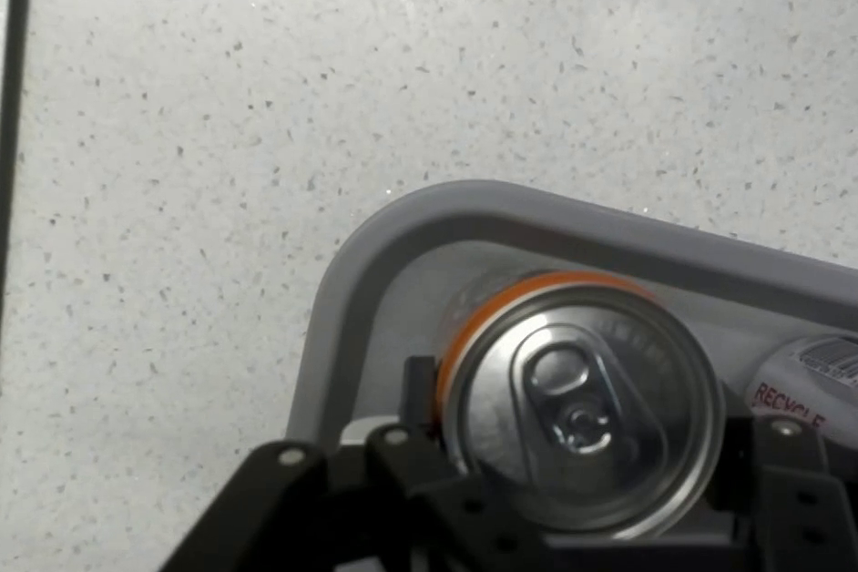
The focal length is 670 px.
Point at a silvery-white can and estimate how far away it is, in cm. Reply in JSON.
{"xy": [582, 411], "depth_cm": 12.9}
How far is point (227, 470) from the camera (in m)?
0.25
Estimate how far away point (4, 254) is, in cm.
23.8
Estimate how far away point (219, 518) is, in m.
0.10
